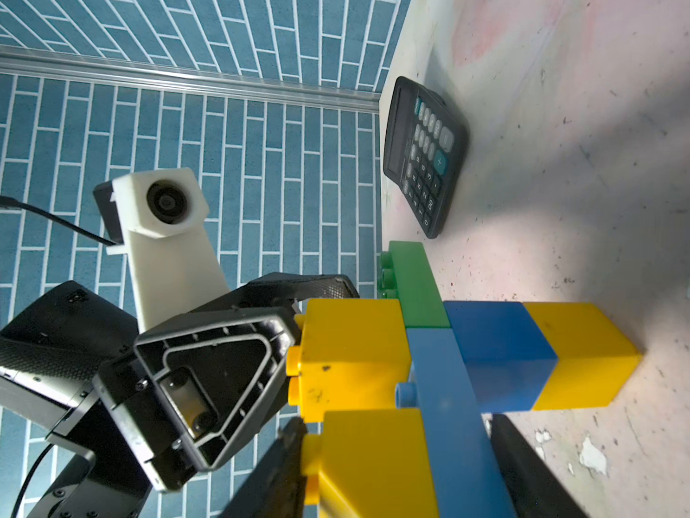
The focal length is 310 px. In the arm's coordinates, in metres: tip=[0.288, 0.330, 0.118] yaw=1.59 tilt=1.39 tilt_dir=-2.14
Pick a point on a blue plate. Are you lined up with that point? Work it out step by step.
Blue plate: at (453, 424)
Where the gripper would land if lowered straight down: (675, 404)
Gap right in the image ≈ 0.013 m (measured in the arm's xy plane; from this camera angle, the point appears left of the landing spot)
Gap up in the image ≈ 0.005 m (measured in the arm's xy plane; from this camera angle, the point appears below the landing spot)
Image right, in the arm's axes = (cos(yaw), sin(yaw)) = (cos(1.59), sin(1.59)) = (-0.019, 1.000)
Image up, in the arm's axes = (-sin(yaw), cos(yaw)) = (-1.000, -0.019)
Move = gap right · image right + gap up · image up = 0.013 · (-0.019, 1.000) + 0.005 · (-1.000, -0.019) = (-0.005, 0.013) m
New position = tip + move = (0.288, 0.330) + (-0.005, 0.013) = (0.283, 0.343) m
Length of the move = √((-0.005)² + 0.013²) = 0.014 m
Lined up (within 0.02 m)? 0.014 < 0.02, so yes
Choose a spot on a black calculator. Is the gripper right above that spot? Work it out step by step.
Black calculator: at (425, 153)
Where the gripper would land if lowered straight down: (675, 404)
Gap right in the image ≈ -0.208 m
Gap up in the image ≈ 0.171 m
Image right, in the arm's axes = (cos(yaw), sin(yaw)) = (cos(1.59), sin(1.59)) = (-0.019, 1.000)
Image up, in the arm's axes = (-sin(yaw), cos(yaw)) = (-1.000, -0.019)
Move = gap right · image right + gap up · image up = -0.208 · (-0.019, 1.000) + 0.171 · (-1.000, -0.019) = (-0.167, -0.211) m
New position = tip + move = (0.288, 0.330) + (-0.167, -0.211) = (0.121, 0.119) m
Length of the move = √((-0.167)² + (-0.211)²) = 0.269 m
Lined up (within 0.02 m)? 0.269 ≥ 0.02, so no
